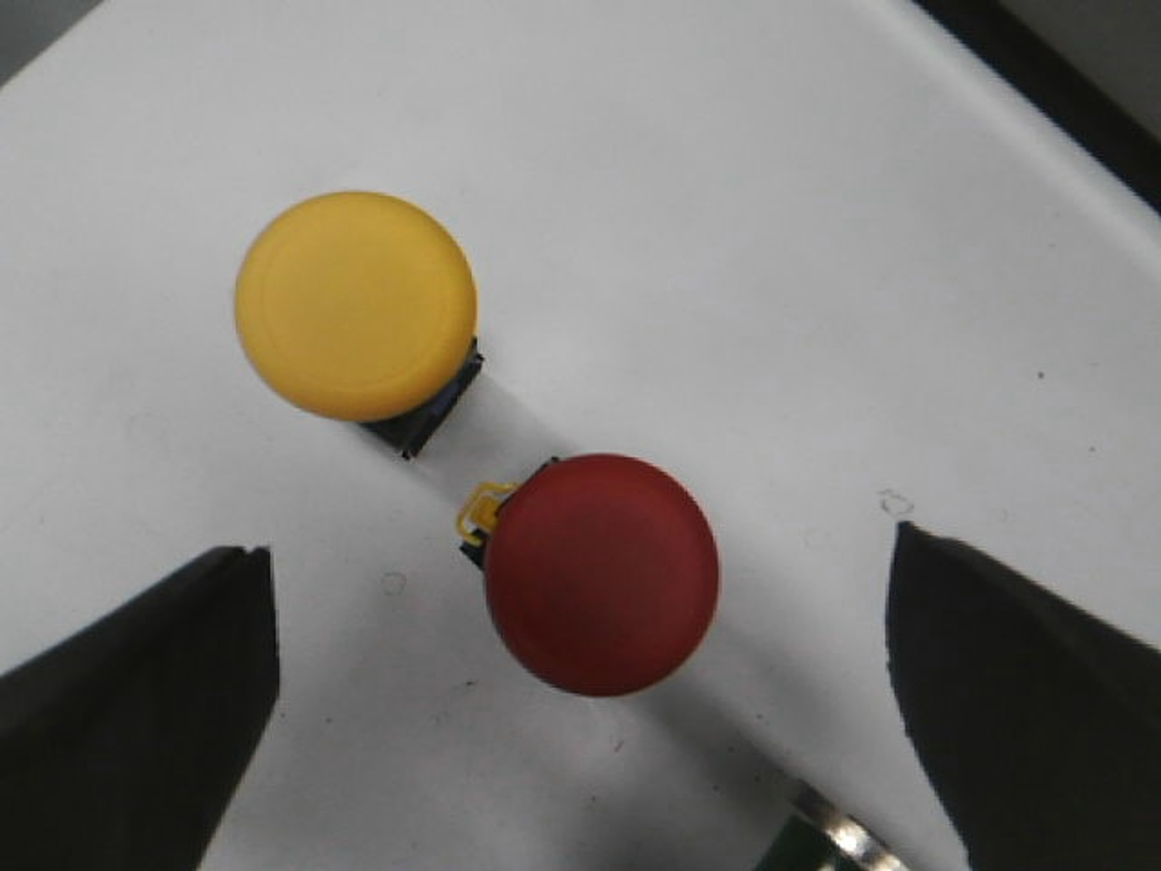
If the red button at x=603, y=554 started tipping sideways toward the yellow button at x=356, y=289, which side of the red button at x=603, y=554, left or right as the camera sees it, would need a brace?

left

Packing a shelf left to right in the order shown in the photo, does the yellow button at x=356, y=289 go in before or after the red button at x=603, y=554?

before

